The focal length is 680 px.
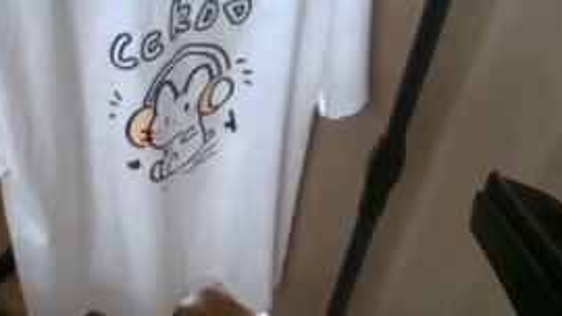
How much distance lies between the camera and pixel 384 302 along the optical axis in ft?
3.851

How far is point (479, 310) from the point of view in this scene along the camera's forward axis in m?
1.076

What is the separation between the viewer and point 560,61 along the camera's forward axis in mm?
771

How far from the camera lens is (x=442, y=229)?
3.306 ft

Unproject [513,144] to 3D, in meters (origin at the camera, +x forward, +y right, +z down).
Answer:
(0.865, 0.278, -0.013)

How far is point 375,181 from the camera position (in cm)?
65.0

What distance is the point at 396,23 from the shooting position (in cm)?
87.1

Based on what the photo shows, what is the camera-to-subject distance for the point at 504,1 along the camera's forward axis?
0.757 m

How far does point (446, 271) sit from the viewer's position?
1061 mm

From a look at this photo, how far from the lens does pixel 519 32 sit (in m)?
0.770
